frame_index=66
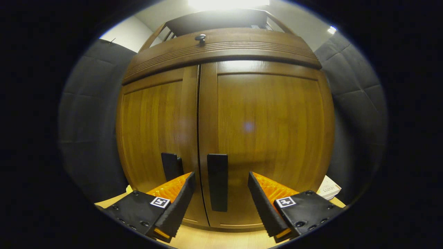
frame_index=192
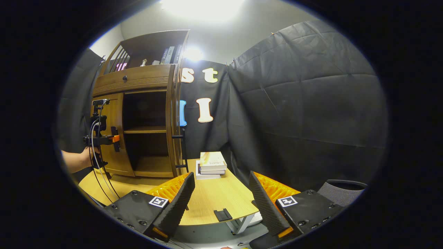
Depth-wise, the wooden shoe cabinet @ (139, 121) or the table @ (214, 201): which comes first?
table
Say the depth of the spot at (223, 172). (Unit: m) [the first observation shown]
0.158
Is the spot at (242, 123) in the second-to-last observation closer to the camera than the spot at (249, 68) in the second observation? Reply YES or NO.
YES
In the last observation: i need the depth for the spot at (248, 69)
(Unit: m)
0.904
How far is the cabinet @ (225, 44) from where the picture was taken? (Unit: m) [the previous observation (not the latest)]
0.172
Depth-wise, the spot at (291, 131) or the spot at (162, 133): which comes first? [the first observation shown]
spot at (291, 131)
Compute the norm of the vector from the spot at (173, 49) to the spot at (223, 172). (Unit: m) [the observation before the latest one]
0.328
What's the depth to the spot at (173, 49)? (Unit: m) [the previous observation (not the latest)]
0.190
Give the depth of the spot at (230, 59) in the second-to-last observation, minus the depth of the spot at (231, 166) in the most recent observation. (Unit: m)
-1.036
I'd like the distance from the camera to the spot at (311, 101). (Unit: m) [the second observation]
0.397
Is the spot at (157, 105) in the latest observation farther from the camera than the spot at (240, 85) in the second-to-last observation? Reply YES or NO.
YES
